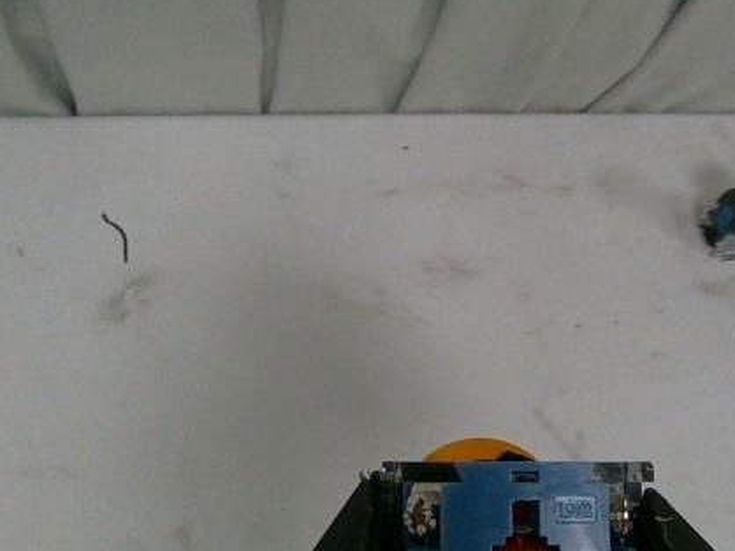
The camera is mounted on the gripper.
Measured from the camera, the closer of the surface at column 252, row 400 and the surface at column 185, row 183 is the surface at column 252, row 400.
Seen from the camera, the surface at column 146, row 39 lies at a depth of 382 millimetres.
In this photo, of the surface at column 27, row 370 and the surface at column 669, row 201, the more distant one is the surface at column 669, row 201.
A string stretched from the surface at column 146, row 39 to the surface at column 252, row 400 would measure 193 millimetres.
